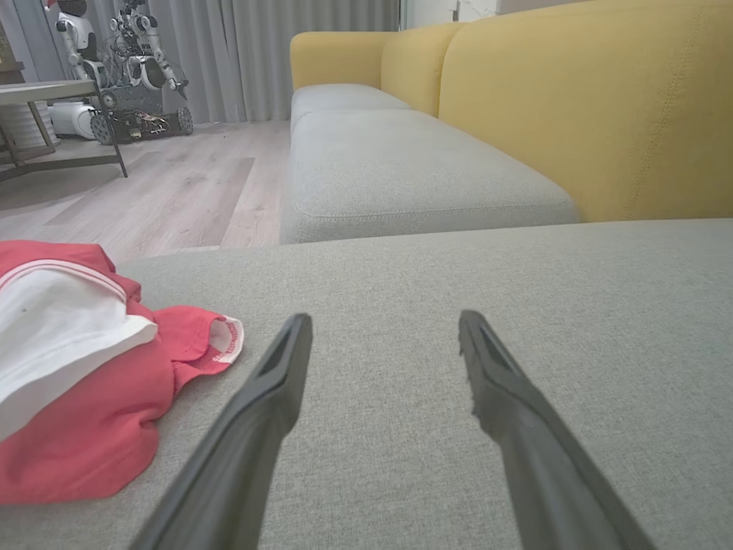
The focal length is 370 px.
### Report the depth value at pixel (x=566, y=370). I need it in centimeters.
24.7cm

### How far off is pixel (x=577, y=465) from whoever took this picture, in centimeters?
5.7cm

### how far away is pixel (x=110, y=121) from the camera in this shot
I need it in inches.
102.7in

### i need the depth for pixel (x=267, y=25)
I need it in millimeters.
3153mm

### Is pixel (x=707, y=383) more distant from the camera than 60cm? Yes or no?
No

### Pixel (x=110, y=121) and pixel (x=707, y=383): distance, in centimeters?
329.2cm

